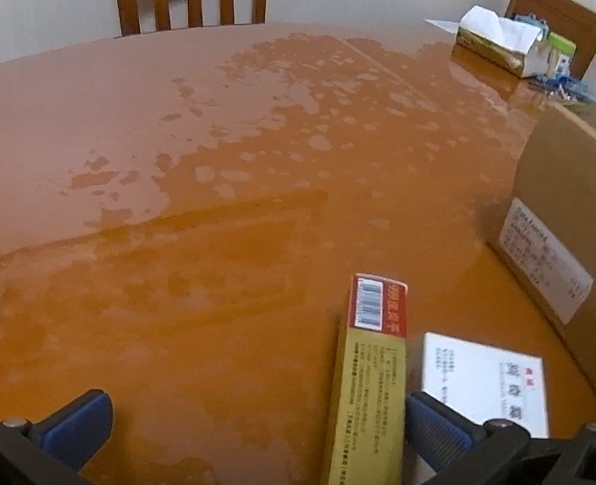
Please tell me the depth of the point at <441, 108> as seen from the camera. Measure in m.
Answer:
Its depth is about 0.424 metres.
What distance is the point at <432, 452> from the camera at? Measure in m.
Answer:
Roughly 0.117 metres.
does the point at <290, 227> sit closer to the lens than the point at <340, 419> does
Yes or no?
Answer:
No
Who's farther from the camera here, the point at <389, 21> or the point at <372, 280>?
Answer:
The more distant is the point at <389, 21>.
